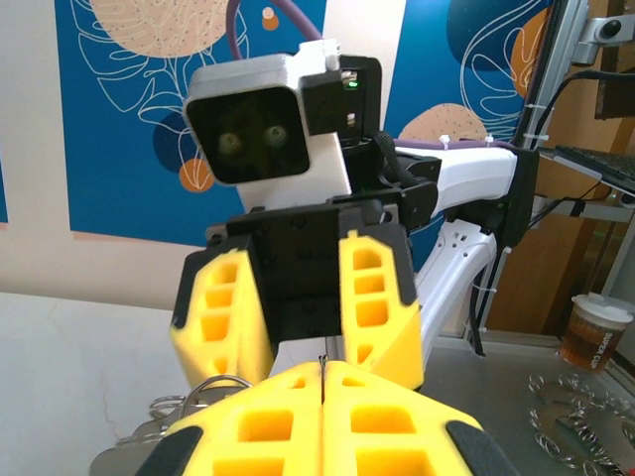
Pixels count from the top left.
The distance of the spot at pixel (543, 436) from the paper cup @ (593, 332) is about 10.5 in.
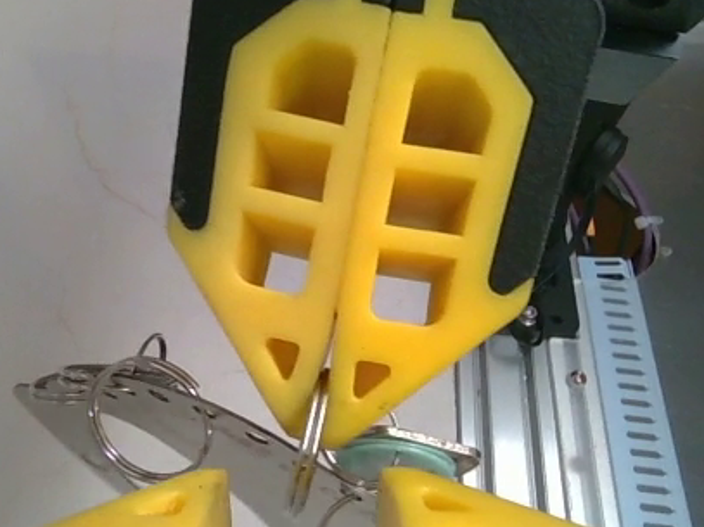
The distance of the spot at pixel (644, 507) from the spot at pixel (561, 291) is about 5.7 in.
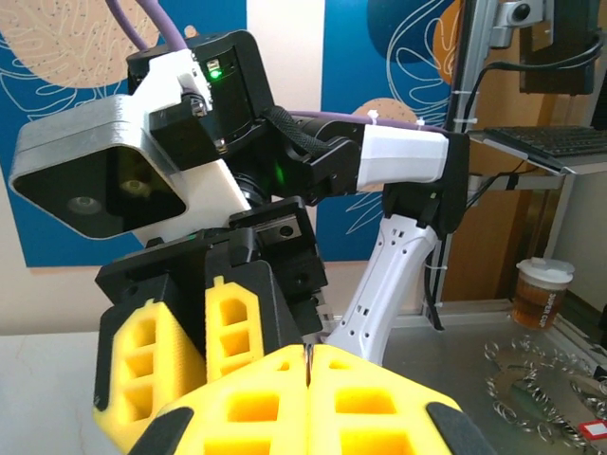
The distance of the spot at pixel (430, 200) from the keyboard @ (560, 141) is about 13.5 in.
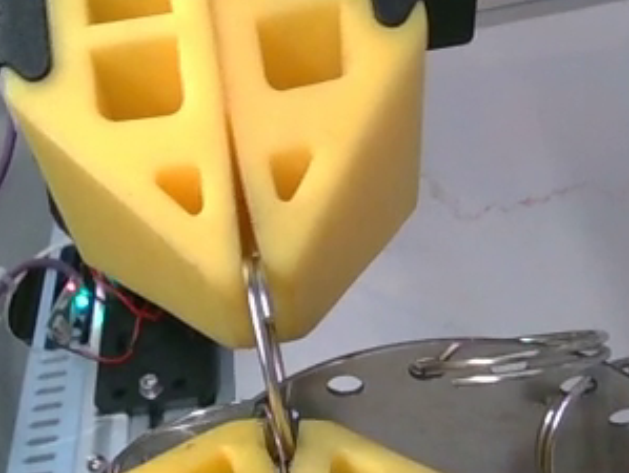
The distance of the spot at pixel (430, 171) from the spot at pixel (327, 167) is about 19.0 in.
